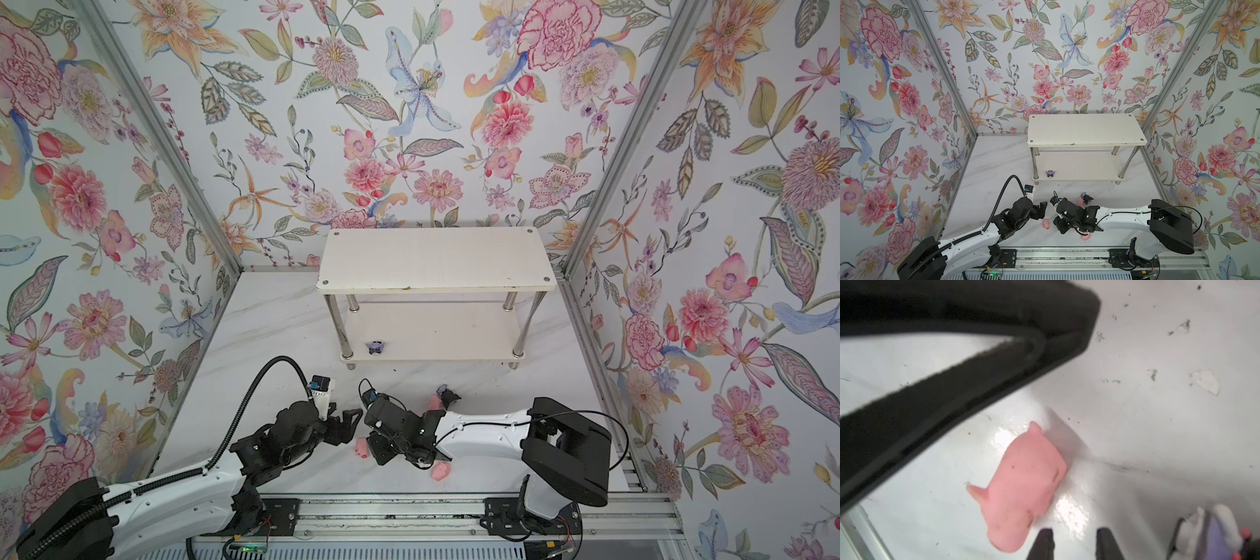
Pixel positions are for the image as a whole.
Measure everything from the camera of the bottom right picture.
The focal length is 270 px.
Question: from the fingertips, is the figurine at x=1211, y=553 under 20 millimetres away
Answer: No

